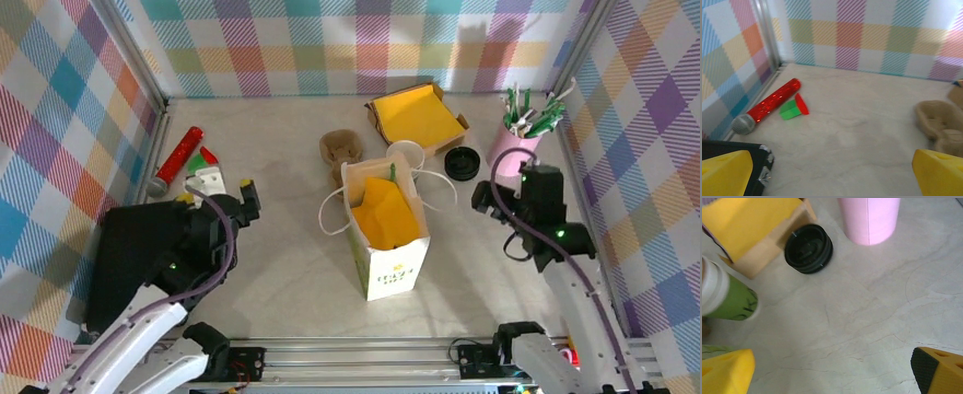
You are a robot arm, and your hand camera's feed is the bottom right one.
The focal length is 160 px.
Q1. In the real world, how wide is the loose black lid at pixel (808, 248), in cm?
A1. The loose black lid at pixel (808, 248): about 8.4 cm.

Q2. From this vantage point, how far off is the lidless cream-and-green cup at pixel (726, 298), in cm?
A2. Approximately 23.9 cm.

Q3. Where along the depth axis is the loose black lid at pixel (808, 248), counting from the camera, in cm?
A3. It's roughly 30.7 cm from the lens.

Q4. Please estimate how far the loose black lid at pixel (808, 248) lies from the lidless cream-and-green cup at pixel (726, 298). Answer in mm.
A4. Close to 163 mm.

